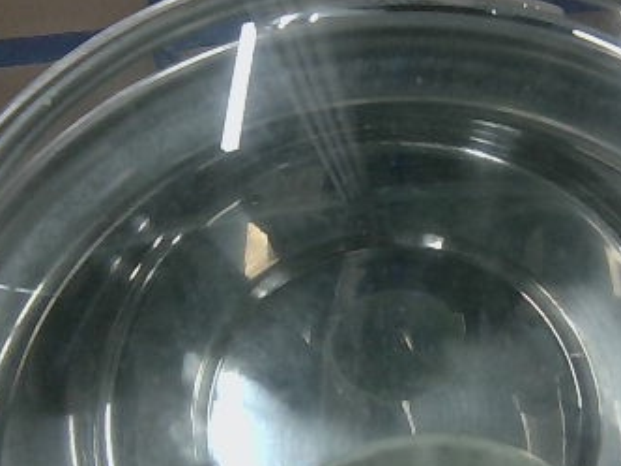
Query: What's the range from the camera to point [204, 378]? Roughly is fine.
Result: 29cm
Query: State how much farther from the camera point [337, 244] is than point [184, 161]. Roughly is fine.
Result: 6cm
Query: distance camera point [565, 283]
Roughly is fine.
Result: 27cm
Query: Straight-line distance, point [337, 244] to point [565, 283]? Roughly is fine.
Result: 8cm
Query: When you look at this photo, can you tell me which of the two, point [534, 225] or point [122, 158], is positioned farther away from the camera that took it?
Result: point [534, 225]
